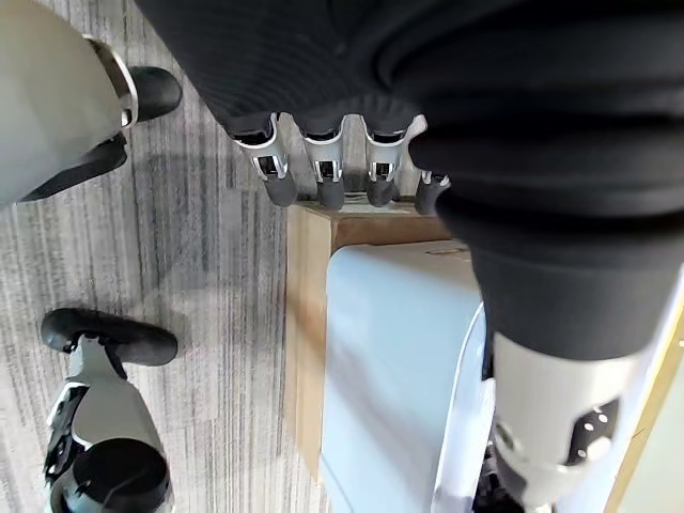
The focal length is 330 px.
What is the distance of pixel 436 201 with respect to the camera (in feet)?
0.247

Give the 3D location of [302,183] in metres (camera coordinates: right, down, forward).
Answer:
(-0.085, -0.169, 0.611)

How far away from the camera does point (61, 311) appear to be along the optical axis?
1.653 ft

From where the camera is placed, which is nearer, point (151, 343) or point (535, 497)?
point (535, 497)

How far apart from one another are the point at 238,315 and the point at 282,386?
0.623 feet

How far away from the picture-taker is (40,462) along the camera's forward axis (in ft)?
1.803

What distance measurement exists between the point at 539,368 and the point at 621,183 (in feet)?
0.121

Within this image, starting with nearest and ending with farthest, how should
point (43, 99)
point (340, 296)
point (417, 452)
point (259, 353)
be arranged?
point (43, 99) < point (417, 452) < point (340, 296) < point (259, 353)

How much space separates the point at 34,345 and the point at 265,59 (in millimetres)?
654

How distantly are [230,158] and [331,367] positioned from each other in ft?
1.213

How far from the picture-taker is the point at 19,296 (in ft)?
1.593

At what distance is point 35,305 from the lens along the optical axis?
1.630 ft

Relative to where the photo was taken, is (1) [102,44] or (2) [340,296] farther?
(2) [340,296]

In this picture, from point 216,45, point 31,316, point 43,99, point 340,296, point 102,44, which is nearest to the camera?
point 216,45

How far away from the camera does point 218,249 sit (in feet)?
1.889

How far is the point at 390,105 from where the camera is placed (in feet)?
0.284

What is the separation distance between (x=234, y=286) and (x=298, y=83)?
568 millimetres

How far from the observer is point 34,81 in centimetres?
15.1

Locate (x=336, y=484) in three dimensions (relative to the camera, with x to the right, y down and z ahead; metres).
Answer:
(-0.019, 0.294, 0.474)

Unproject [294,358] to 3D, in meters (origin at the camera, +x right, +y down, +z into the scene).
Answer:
(-0.105, 0.157, 0.635)

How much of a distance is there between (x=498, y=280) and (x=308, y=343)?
1.717 ft

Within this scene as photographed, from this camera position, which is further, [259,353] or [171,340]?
[259,353]

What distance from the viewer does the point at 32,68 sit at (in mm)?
150
